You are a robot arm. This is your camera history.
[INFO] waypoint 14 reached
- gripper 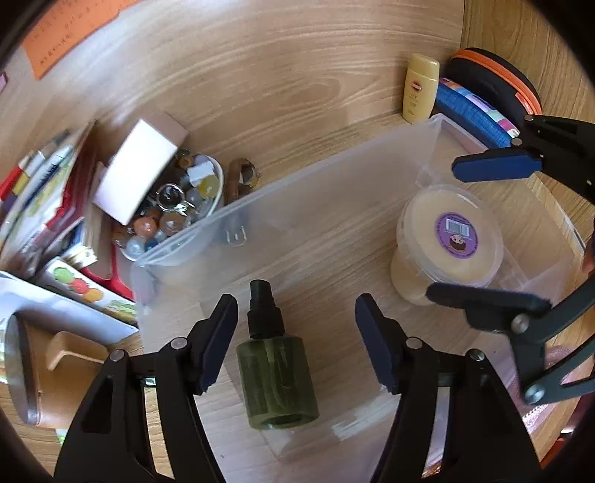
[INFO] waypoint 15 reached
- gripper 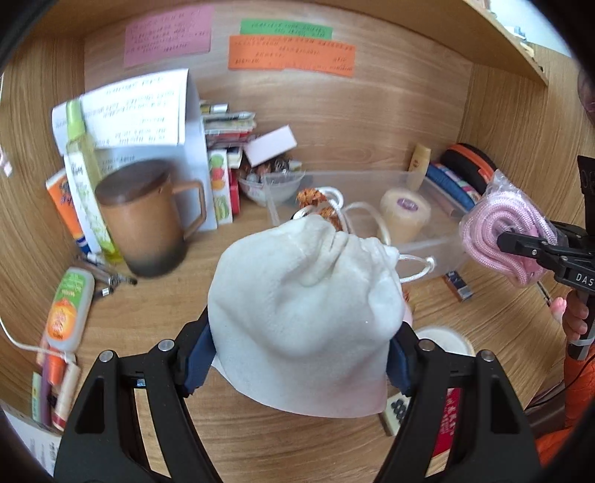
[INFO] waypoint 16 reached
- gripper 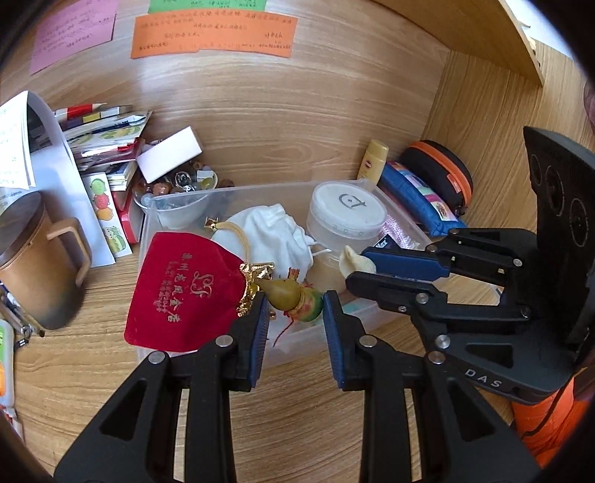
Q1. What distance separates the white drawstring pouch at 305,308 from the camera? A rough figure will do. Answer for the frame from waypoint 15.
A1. approximately 74 mm

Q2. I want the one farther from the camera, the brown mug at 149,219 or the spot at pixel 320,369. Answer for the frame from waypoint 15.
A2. the brown mug at 149,219

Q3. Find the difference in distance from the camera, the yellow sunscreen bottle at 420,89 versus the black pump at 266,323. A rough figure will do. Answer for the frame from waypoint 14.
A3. approximately 82 mm

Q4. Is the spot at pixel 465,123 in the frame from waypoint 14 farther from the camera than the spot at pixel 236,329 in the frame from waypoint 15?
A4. yes

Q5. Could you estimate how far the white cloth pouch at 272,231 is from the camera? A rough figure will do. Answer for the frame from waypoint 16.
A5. approximately 155 mm

